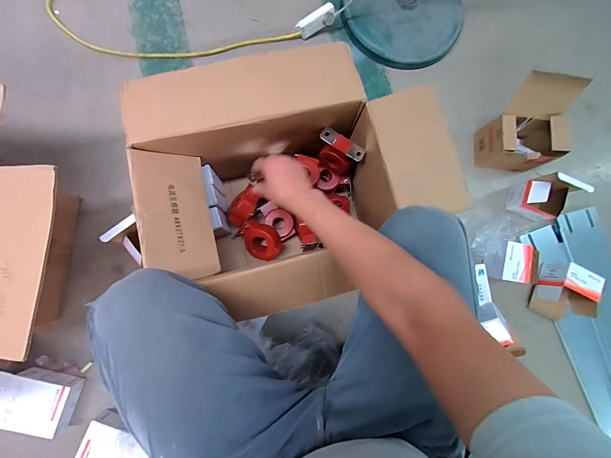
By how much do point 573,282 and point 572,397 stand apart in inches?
14.39

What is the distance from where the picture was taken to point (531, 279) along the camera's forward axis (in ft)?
2.538

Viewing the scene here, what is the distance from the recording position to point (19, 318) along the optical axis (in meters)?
0.430

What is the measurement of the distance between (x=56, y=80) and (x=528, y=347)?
1.662 meters

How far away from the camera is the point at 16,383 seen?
1.982ft

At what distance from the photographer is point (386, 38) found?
813mm

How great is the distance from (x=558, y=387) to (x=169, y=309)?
1.151m

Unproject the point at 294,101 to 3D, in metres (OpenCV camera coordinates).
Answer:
(-0.023, -0.267, 0.556)

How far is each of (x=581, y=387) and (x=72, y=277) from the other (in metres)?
1.486

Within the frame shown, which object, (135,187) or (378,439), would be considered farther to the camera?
(135,187)

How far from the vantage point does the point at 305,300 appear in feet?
1.838

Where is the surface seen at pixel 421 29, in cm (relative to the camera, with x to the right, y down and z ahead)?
(36.6, -63.0, 83.5)

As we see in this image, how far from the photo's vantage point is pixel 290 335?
725 millimetres

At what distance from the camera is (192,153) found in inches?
22.27

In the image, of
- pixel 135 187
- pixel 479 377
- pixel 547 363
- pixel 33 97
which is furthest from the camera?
pixel 547 363

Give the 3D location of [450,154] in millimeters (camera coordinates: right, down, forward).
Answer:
(280, -144, 511)

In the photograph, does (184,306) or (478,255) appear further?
(478,255)

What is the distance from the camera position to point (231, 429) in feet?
1.178

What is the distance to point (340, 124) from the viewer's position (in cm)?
61.4

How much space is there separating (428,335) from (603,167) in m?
1.044

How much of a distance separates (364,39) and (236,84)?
1.736ft

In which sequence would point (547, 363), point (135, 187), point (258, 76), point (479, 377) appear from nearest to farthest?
point (479, 377) → point (135, 187) → point (258, 76) → point (547, 363)
